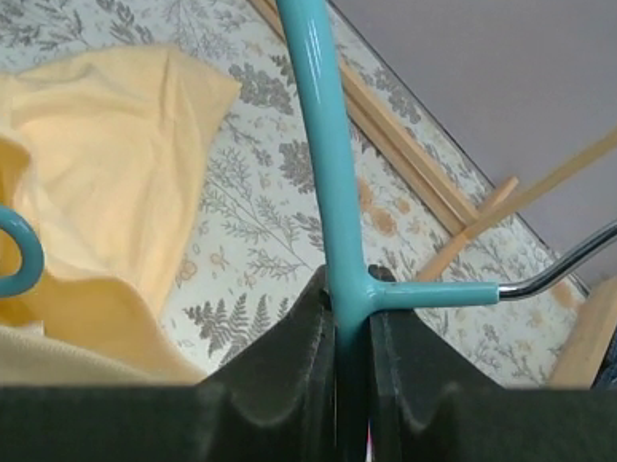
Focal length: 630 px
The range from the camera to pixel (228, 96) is 22 in.
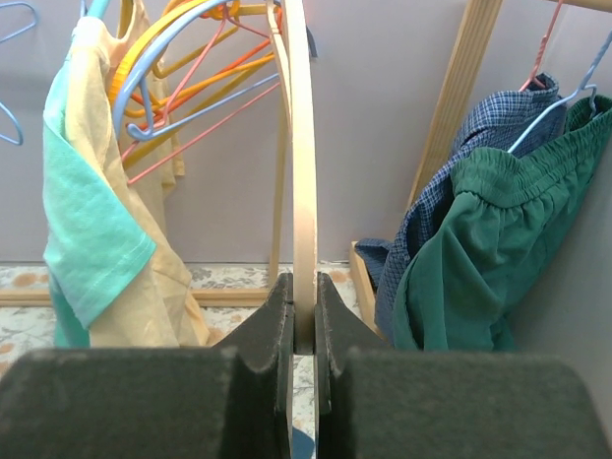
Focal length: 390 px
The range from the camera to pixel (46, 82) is 24 in.
